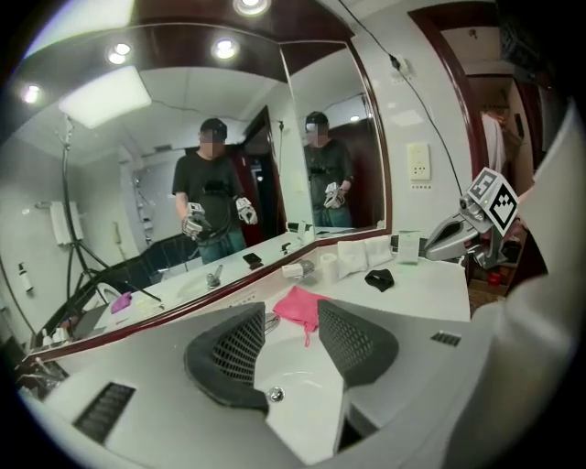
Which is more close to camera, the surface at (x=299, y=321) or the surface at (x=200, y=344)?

The surface at (x=200, y=344).

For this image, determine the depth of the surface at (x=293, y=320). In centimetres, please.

Approximately 35.9 cm.

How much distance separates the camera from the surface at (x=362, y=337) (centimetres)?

Approximately 6.2 cm.

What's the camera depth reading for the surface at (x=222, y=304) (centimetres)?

Approximately 37.1 cm.

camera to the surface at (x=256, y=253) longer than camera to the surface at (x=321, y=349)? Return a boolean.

True

